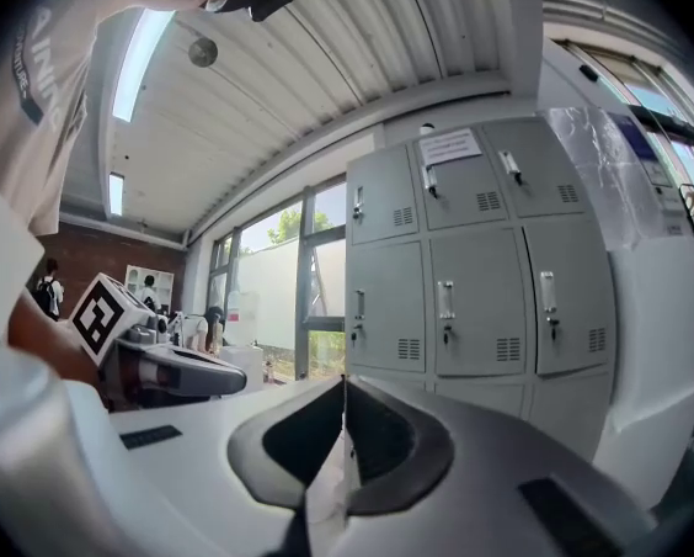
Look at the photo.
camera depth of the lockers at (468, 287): 48.8 centimetres
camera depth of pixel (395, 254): 62.4 centimetres
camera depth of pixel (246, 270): 248.0 centimetres
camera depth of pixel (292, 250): 203.7 centimetres
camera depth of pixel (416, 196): 61.9 centimetres
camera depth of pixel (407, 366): 53.5 centimetres
